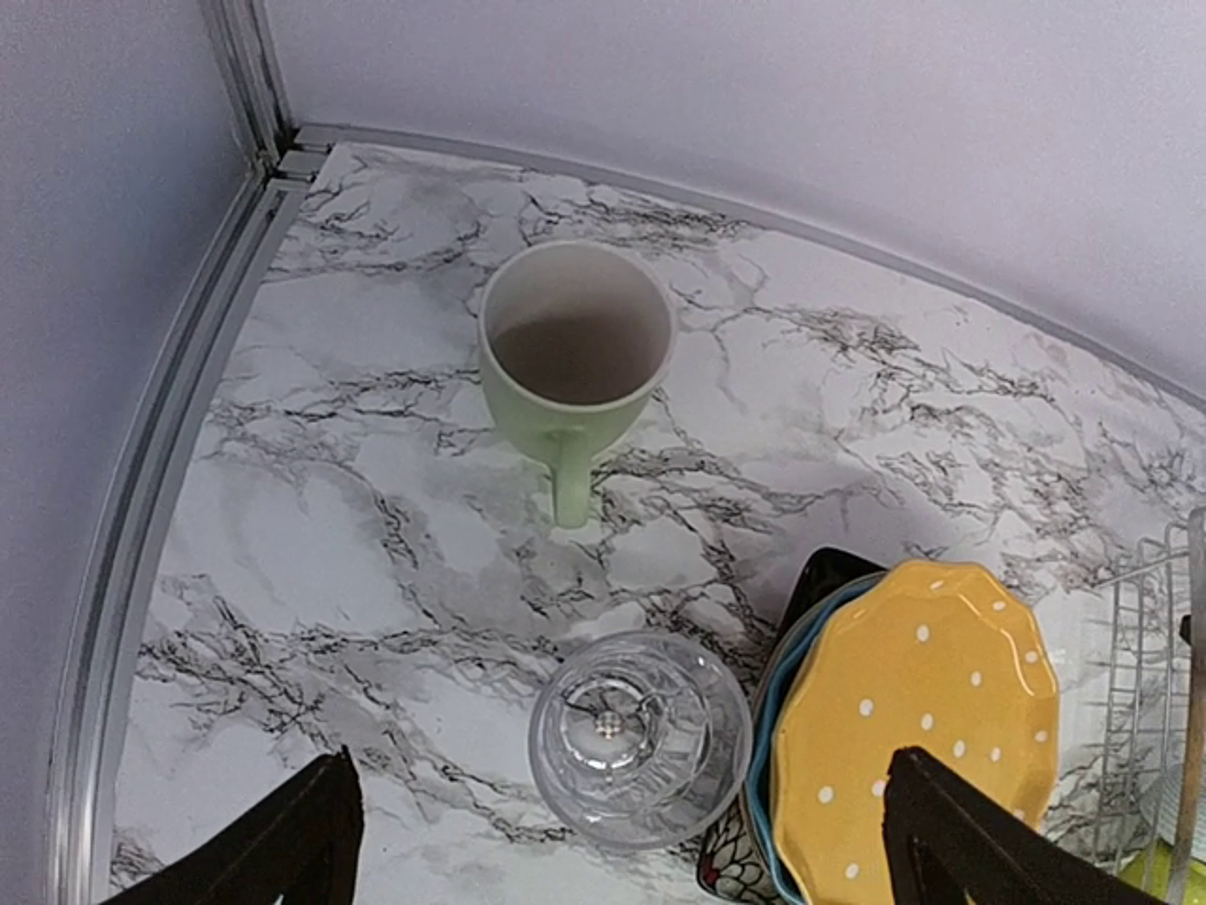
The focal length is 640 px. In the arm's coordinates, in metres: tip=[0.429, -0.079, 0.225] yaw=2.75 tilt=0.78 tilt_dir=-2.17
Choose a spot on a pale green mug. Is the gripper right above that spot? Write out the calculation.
Pale green mug: at (575, 321)
Where the gripper would land: (538, 723)
Offset right in the image ~ 0.012 m
Offset up in the image ~ 0.184 m
Image right, in the arm's axes = (cos(yaw), sin(yaw)) = (cos(2.75), sin(2.75)) = (-0.924, 0.382)
Image up, in the arm's axes = (-sin(yaw), cos(yaw)) = (-0.382, -0.924)
Move = offset right * image right + offset up * image up = 0.012 * (-0.924, 0.382) + 0.184 * (-0.382, -0.924) = (-0.081, -0.165) m
Goal = tip + move = (0.429, -0.079) + (-0.081, -0.165) = (0.348, -0.244) m
Length of the move = sqrt((-0.081)**2 + (-0.165)**2) = 0.184 m
Lined up (within 0.02 m)? 0.184 >= 0.02, so no
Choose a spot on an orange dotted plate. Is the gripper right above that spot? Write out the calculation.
Orange dotted plate: at (935, 664)
Where the gripper would land: (538, 723)
Offset right in the image ~ 0.190 m
Offset up in the image ~ 0.017 m
Image right, in the arm's axes = (cos(yaw), sin(yaw)) = (cos(2.75), sin(2.75)) = (-0.924, 0.382)
Image up, in the arm's axes = (-sin(yaw), cos(yaw)) = (-0.382, -0.924)
Move = offset right * image right + offset up * image up = 0.190 * (-0.924, 0.382) + 0.017 * (-0.382, -0.924) = (-0.182, 0.057) m
Goal = tip + move = (0.429, -0.079) + (-0.182, 0.057) = (0.247, -0.022) m
Length of the move = sqrt((-0.182)**2 + 0.057**2) = 0.191 m
Lined up (within 0.02 m)? 0.191 >= 0.02, so no
